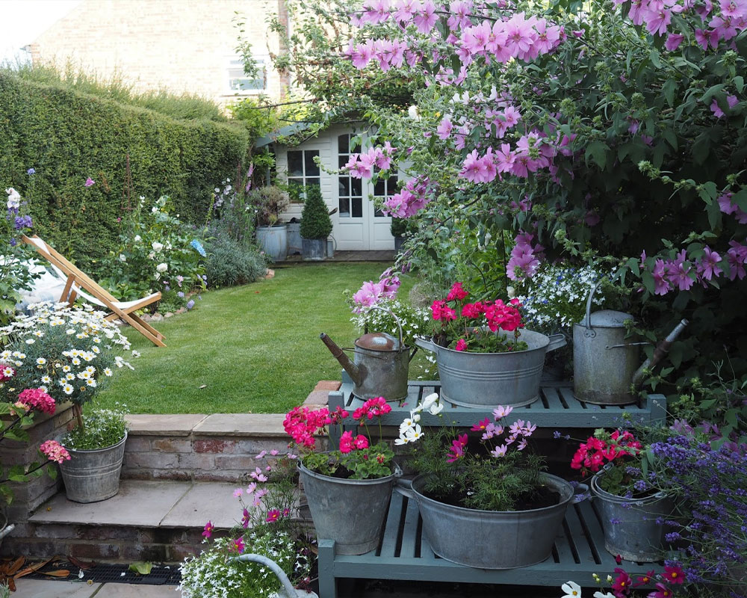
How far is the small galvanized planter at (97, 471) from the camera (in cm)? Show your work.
Edges: (126, 430), (68, 499)
Physical size ≈ 37.5 cm
Size in pixels = √((126 - 68)² + (499 - 430)²) = 90 px
Focal length ≈ 680 px
Depth = focal length × physical size / size in pixels = 680 × 37.5 / 90 = 283.3 cm
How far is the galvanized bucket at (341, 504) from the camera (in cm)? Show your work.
Edges: (299, 477), (397, 477)
Physical size ≈ 29.4 cm
Size in pixels = 397 - 299 = 98 px
Depth = focal length × physical size / size in pixels = 680 × 29.4 / 98 = 204.0 cm
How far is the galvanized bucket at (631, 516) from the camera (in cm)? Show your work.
Edges: (593, 476), (661, 559)
Physical size ≈ 30.9 cm
Size in pixels = √((661 - 593)² + (559 - 476)²) = 107 px
Depth = focal length × physical size / size in pixels = 680 × 30.9 / 107 = 196.4 cm
